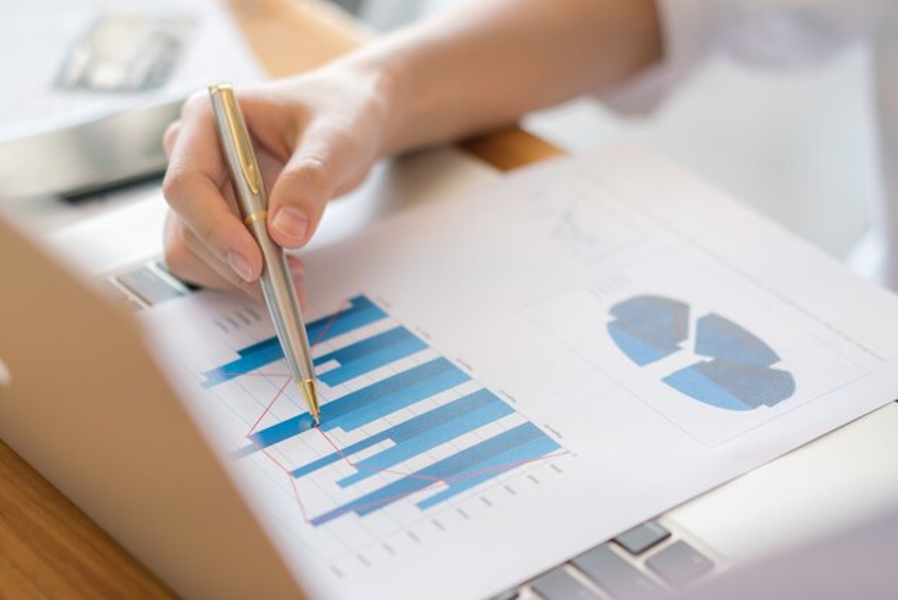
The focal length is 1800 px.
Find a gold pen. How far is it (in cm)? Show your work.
Position in the image: (270, 250)
Opposite edges: (218, 86), (316, 422)
Span in the image = √((316 − 218)² + (422 − 86)²) = 350 px
Actual span ≈ 12.1 cm
Distance from the camera = focal length × actual span ÷ span in the image = 1800 × 12.1 ÷ 350 = 62.2 cm
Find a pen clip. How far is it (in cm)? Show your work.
Position in the image: (238, 135)
Opposite edges: (221, 83), (257, 193)
Span in the image = √((257 − 221)² + (193 − 83)²) = 116 px
Actual span ≈ 4.1 cm
Distance from the camera = focal length × actual span ÷ span in the image = 1800 × 4.1 ÷ 116 = 63.6 cm
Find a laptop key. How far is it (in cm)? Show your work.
Position in the image: (679, 563)
Opposite edges: (646, 563), (713, 564)
Span in the image = √((713 − 646)² + (564 − 563)²) = 67 px
Actual span ≈ 2.0 cm
Distance from the camera = focal length × actual span ÷ span in the image = 1800 × 2.0 ÷ 67 = 53.7 cm
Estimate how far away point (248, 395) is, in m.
0.596
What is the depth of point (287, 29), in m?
0.889
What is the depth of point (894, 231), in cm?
86.7
